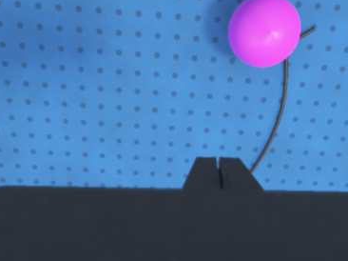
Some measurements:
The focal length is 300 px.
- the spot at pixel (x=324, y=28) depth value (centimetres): 28.4
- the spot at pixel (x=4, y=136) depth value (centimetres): 33.2
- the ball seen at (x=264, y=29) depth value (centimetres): 23.0
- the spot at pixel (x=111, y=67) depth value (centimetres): 30.4
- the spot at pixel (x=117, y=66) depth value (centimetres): 30.3
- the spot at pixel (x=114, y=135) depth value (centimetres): 32.8
